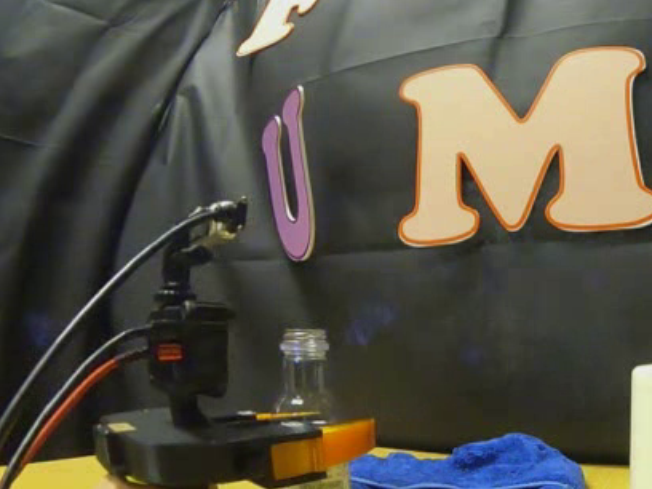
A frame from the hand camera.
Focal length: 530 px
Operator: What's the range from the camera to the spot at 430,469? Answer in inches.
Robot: The camera is 20.5 in from the spot at 430,469.
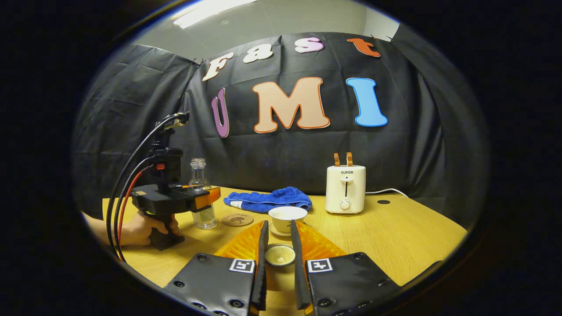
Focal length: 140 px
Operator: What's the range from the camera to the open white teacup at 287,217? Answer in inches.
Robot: The camera is 11.5 in from the open white teacup at 287,217.
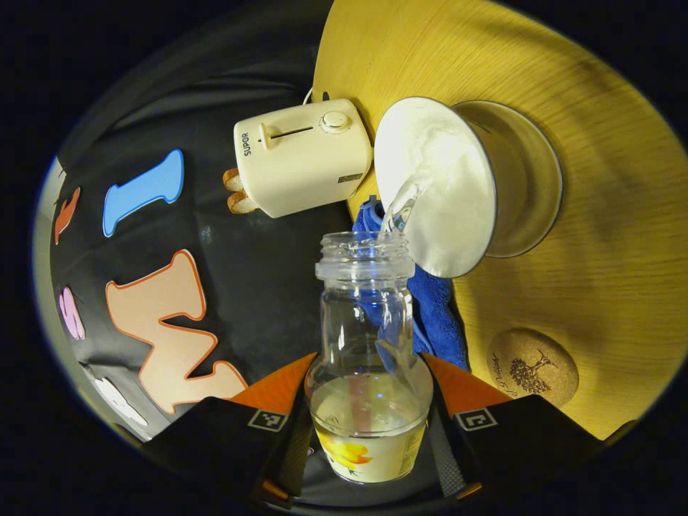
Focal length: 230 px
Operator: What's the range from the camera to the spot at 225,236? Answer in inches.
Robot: The camera is 15.8 in from the spot at 225,236.
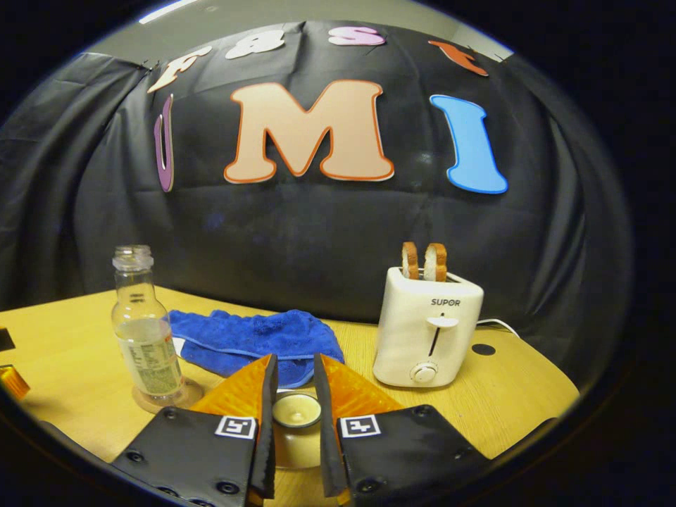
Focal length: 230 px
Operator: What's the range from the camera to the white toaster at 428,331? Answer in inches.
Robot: The camera is 9.4 in from the white toaster at 428,331.
